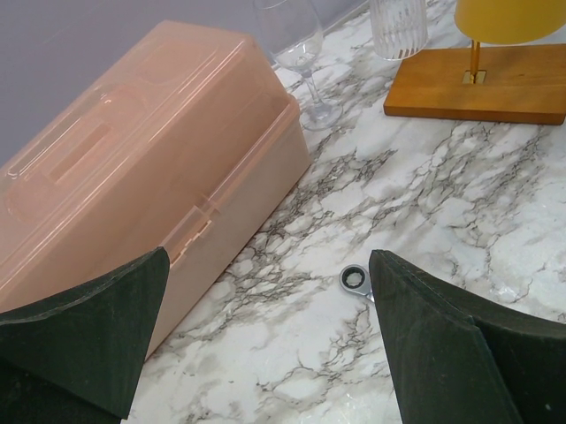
To get my fingers lined up with the box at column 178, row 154, which way and how far do I move sideways, in inches? Round it. -> 4 in to the left
I need to know whether the stem at column 307, row 75 is less than 9.3 in from the hand's fingertips. Answer yes or no. -> No
Guess how far the box is from the lens. Use inches. Round it. -> 13 in
